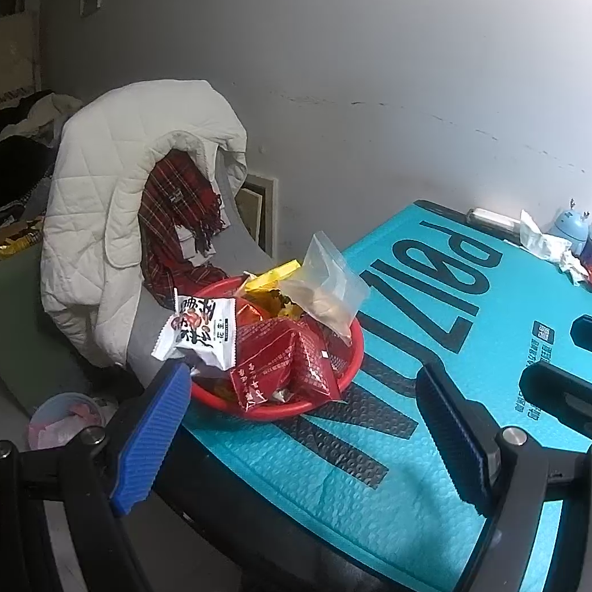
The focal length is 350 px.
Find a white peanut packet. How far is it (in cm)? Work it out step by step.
Pixel: (202, 328)
Edges: (159, 331), (236, 335)
Size in pixels = sqrt((236 - 159)^2 + (335 - 331)^2) = 77 px
Physical size ≈ 6.2 cm
Distance = focal length * physical size / size in pixels = 350 * 6.2 / 77 = 28.2 cm
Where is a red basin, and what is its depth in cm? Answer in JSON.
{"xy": [270, 409], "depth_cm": 24.3}
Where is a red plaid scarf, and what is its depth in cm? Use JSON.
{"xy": [179, 206], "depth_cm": 81.3}
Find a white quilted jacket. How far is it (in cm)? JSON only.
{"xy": [120, 183], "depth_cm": 65.5}
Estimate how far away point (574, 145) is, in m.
0.514
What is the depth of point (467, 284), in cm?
49.0
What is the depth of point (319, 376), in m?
0.246
